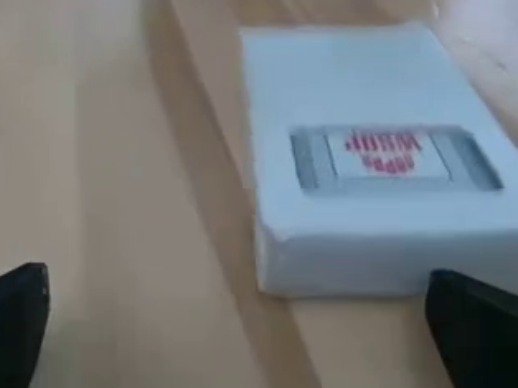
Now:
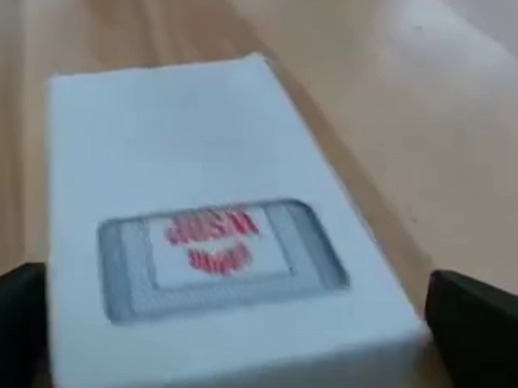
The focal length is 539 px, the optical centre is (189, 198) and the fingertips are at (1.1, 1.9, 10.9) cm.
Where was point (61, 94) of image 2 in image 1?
[253, 46]
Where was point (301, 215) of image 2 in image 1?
[459, 139]
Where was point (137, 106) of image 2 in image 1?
[318, 55]
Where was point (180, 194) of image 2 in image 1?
[357, 112]
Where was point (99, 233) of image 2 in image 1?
[291, 139]
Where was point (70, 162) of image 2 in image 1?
[270, 84]
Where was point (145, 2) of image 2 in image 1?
out of view
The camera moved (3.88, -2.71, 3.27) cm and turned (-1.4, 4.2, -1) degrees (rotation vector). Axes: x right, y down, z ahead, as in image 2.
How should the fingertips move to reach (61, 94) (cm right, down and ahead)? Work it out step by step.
In image 1: (253, 46)
Lens distortion: small
Corrected for the turn = (253, 46) rotated by (1.4, -4.2, 1) degrees = (216, 33)
Shift in x = 216 - 61 = 155 px
Pixels from centre = 216 - 189 = 27 px
Depth = (focal length · move right - pixels from centre · move ahead) / shift = (539 · 3.88 - 27 · 3.27) / 155 = (2091.32 - 88.29) / 155 = 2003.03 / 155 = 12.9 cm
Right of the camera = (x - centre x) · depth / focal length = (61 - 189) · 12.9 / 539 = -3.1 cm
Down from the camera = (y - centre y) · depth / focal length = (94 - 198) · 12.9 / 539 = -2.5 cm
From the fingertips = (right, down, depth) - fingertips = (-3.1, -2.5, 12.9) - (1.1, 1.9, 10.9) = (-4.2, -4.4, 2.0) cm
If I closed now, would that point be between the fingertips? no
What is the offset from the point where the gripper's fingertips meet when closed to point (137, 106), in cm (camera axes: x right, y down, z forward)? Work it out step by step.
In image 1: (318, 55)
Lens distortion: small
Corrected for the turn = (318, 55) rotated by (1.4, -4.2, 1) degrees = (280, 45)
Shift in x = 280 - 137 = 143 px
Pixels from centre = 280 - 189 = 91 px
Depth = (focal length · move right - pixels from centre · move ahead) / shift = (539 · 3.88 - 91 · 3.27) / 143 = (2091.32 - 297.57) / 143 = 1793.75 / 143 = 12.5 cm
Right of the camera = (x - centre x) · depth / focal length = (137 - 189) · 12.5 / 539 = -1.2 cm
Down from the camera = (y - centre y) · depth / focal length = (106 - 198) · 12.5 / 539 = -2.1 cm
From the fingertips = (right, down, depth) - fingertips = (-1.2, -2.1, 12.5) - (1.1, 1.9, 10.9) = (-2.3, -4.0, 1.6) cm
If I closed now, would that point be between the fingertips? no
